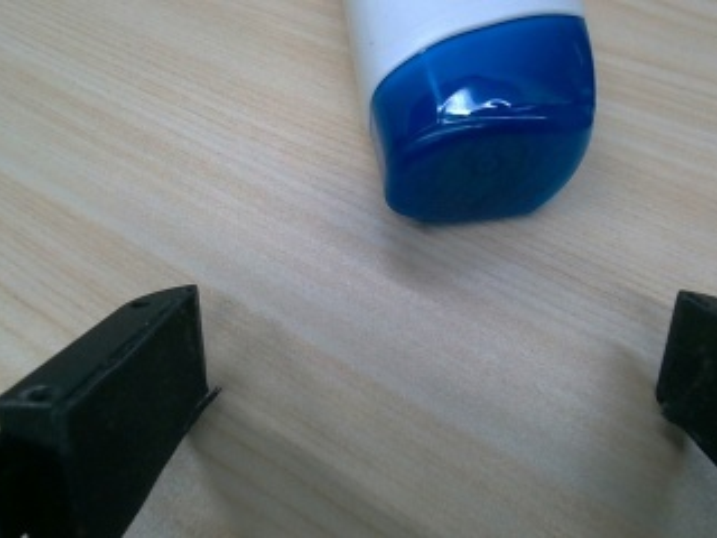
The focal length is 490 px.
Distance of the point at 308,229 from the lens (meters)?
The depth is 0.117 meters.
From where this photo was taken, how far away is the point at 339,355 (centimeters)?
Depth: 10.2 centimeters.
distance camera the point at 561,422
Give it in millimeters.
I'd say 94 millimeters.
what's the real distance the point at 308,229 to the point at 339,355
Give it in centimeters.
Best guess: 3.2 centimeters.
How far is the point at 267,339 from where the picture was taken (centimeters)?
Around 10.4 centimeters.
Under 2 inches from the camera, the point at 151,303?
no
